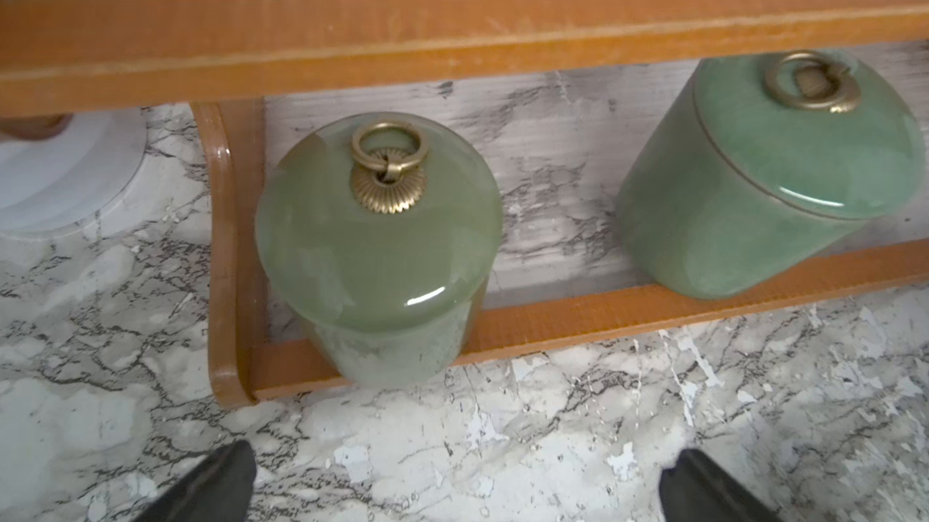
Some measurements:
Which direction, left or right, aligns the end effector with the sage green canister seen at (377, 224)?
(A) left
(B) right
A
Q: Based on the wrist camera image, which vertical direction must the end effector shift to point directly at the sage green canister seen at (377, 224)?
(A) up
(B) down
A
After a 3 cm push forward along its pointing axis, is the end effector still shy of the sage green canister seen at (377, 224)?
(A) No
(B) Yes
B
